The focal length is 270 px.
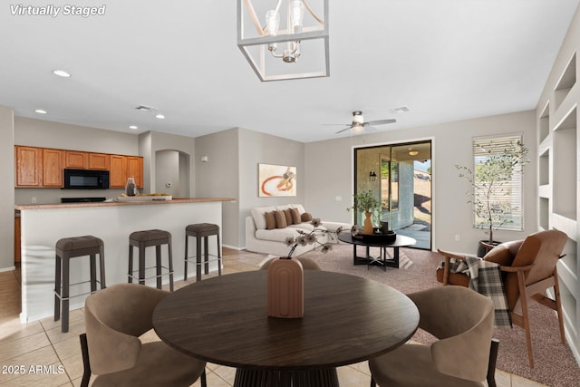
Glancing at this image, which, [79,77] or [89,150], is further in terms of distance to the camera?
[89,150]

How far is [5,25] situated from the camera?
227 cm

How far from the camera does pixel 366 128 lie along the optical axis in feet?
19.3

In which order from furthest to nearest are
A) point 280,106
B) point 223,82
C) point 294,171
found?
point 294,171, point 280,106, point 223,82

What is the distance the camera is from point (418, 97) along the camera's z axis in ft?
13.0

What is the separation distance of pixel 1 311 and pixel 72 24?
2924 millimetres

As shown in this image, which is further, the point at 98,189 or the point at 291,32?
the point at 98,189

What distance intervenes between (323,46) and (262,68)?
1.17 metres

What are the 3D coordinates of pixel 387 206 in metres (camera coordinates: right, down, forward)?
(2.26, 0.29, 6.38)

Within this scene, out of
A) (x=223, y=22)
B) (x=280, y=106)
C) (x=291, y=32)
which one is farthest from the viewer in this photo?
(x=280, y=106)

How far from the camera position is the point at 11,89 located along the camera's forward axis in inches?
143

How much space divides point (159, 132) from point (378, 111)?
15.4ft

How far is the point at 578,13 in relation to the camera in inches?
82.5

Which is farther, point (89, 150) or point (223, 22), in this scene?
point (89, 150)

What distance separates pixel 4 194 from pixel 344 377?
5617 mm

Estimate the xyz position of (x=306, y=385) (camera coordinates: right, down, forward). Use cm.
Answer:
(7, 83, 119)

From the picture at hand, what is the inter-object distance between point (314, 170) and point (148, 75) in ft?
15.9

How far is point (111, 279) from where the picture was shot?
10.5 feet

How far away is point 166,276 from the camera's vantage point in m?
3.71

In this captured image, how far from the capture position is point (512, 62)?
115 inches

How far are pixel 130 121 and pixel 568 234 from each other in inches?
256

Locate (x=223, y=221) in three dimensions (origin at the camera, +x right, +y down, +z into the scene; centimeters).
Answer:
(-148, 63, 611)

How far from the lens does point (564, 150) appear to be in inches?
115
